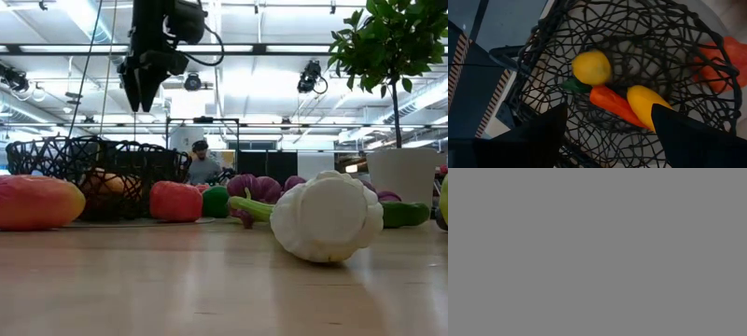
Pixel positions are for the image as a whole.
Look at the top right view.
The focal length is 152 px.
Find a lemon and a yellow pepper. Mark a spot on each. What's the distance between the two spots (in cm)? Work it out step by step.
Lemon: at (591, 68), depth ≈ 24.8 cm
Yellow pepper: at (647, 103), depth ≈ 24.2 cm
Gap across the image ≈ 10.6 cm
Depth gap = 24.8 − 24.2 = 0.6 cm
Straight-line distance = √(gap across the image² + depth gap²) = √(10.6² + 0.6²) = 10.6 cm
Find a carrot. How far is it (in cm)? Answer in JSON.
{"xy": [612, 103], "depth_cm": 27.8}
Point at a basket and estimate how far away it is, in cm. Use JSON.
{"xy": [635, 28], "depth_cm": 26.6}
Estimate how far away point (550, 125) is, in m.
0.074
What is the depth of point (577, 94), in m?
0.333
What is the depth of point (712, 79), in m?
0.217
